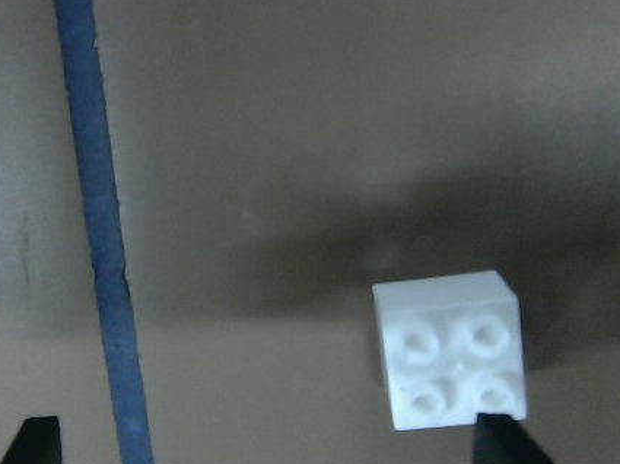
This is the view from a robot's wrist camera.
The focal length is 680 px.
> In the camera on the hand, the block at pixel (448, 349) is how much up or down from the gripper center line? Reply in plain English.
Should be 17mm up.
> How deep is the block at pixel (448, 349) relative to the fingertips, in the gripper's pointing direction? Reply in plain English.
Looks like 6mm.
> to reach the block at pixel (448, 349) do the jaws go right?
Yes
